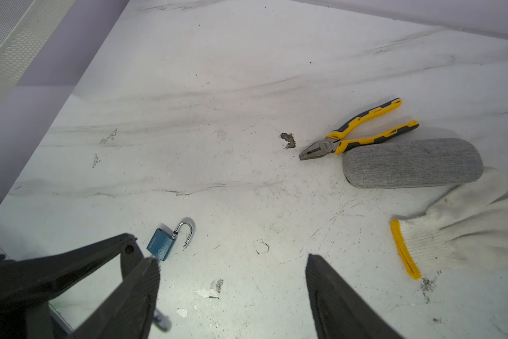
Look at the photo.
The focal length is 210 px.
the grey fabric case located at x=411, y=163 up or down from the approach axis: down
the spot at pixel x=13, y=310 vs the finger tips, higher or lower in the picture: lower
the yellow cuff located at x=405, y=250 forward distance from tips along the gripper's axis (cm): 12
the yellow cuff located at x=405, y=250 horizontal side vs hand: right
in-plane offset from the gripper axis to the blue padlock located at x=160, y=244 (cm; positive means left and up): (11, -20)
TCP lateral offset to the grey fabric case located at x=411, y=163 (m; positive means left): -0.24
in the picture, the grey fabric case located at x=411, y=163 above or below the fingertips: above
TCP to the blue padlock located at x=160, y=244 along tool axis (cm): 18
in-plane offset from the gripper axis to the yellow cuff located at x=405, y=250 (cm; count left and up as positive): (-23, -15)
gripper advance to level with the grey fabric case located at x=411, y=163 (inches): 7
